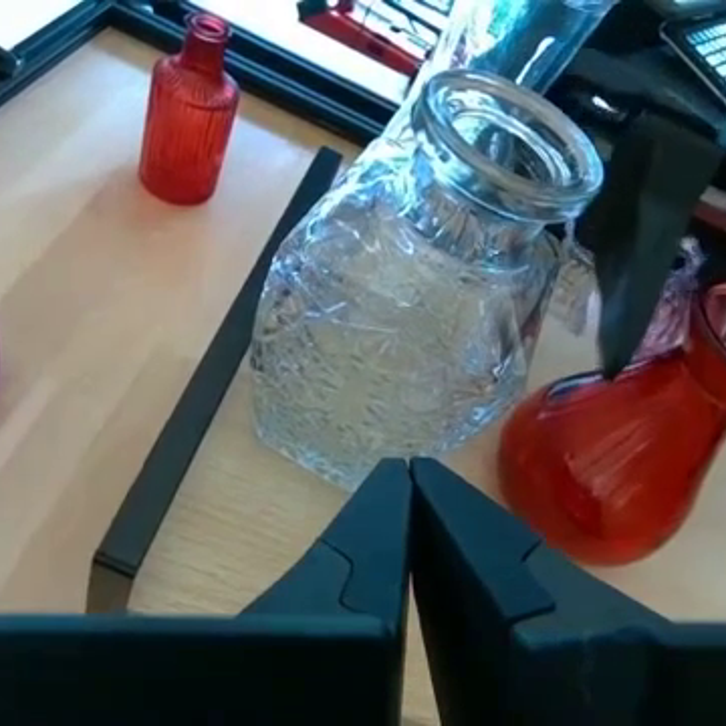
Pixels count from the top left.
Would the lens need a shorter focus distance for the dark end strip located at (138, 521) than for the red vase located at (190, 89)?
Yes.

With one ping from a sonar on the camera, would it pick up the echo off the dark end strip after the one off the red vase?
No.

If you rotated this photo by 180 degrees, would the dark end strip be the lower of the two, compared with the red vase?
No.

Measuring in pixels up from the bottom edge of the photo, is the dark end strip at a lesser height than the red vase?
Yes.

Which of right or left would make the claim 'the red vase isn't on the gripper's ___' the truth, judging by the camera view?
Right.

